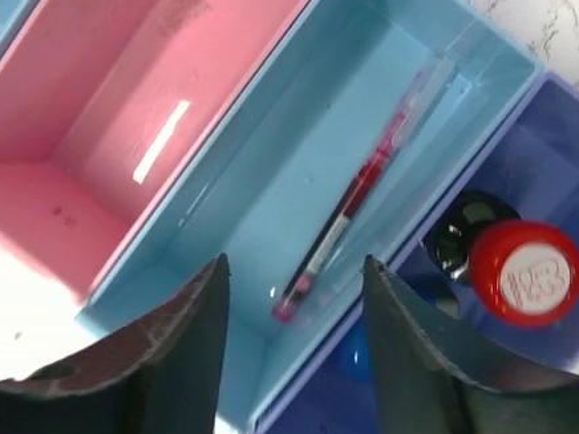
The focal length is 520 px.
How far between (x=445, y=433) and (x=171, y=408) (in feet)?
0.142

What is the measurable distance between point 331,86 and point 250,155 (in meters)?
0.049

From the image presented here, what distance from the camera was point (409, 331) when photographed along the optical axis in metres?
0.092

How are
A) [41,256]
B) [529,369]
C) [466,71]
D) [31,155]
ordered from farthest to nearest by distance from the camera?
[31,155], [466,71], [41,256], [529,369]

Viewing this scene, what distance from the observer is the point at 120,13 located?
21.6cm

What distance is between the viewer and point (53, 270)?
0.187m

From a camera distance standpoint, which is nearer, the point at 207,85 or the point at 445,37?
the point at 445,37

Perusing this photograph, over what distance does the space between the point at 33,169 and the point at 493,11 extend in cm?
22.2

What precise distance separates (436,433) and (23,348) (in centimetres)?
25.7

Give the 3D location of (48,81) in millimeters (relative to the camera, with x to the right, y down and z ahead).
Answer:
(-96, -54, 207)

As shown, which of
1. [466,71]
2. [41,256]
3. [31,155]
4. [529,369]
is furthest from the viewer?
[31,155]

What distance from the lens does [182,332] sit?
9.4 cm

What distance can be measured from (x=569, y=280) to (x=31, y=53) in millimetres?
202

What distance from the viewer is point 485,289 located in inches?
6.81

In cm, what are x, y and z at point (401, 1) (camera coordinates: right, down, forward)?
(4.4, -8.4, 19.7)

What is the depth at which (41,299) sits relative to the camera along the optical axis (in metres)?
0.268

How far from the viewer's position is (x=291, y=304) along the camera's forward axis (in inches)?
9.73

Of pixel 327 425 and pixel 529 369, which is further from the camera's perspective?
pixel 327 425

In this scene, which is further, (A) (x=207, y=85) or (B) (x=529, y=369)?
(A) (x=207, y=85)

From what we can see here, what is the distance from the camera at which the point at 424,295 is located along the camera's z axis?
0.795 feet

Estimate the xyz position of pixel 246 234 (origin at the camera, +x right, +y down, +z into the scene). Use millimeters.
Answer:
(-20, 8, 249)

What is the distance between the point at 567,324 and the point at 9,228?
210 millimetres

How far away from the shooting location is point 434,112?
0.761ft
